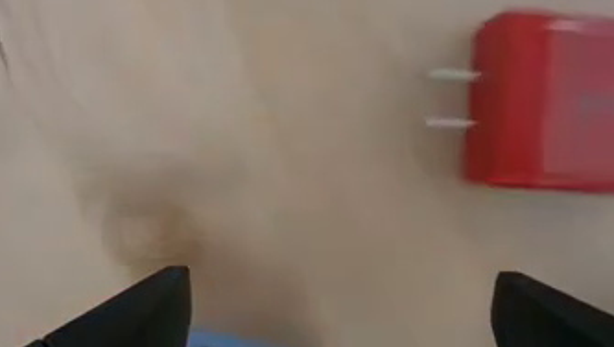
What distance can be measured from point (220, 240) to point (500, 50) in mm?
93

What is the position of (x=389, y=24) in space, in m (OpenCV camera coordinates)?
(0.024, -0.043, 0.176)

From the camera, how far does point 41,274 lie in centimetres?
17.1

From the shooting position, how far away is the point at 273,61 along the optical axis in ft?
0.570

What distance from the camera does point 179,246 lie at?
0.174 m

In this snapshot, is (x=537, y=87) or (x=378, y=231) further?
(x=378, y=231)

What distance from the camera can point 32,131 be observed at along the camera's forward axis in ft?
0.554

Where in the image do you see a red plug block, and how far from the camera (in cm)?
[594, 104], 15.4 cm

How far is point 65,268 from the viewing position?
0.172 metres

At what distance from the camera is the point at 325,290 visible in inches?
7.02

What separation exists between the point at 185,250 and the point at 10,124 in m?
0.062

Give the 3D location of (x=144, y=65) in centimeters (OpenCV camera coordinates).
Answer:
(-4.7, -3.1, 17.1)

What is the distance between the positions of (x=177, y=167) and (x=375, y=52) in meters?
0.066

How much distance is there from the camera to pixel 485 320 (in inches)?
7.20

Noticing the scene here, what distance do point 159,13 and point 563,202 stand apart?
13.2 centimetres

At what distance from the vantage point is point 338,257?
0.178 meters
